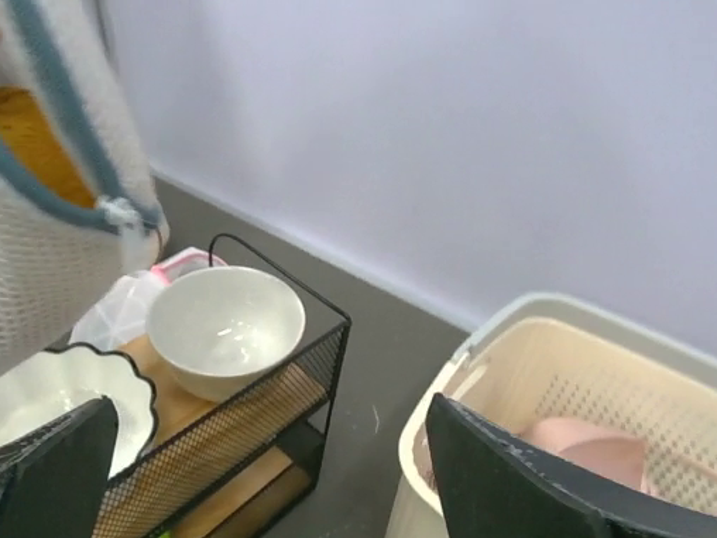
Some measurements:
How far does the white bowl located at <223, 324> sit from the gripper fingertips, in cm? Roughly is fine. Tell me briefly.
Approximately 30 cm.

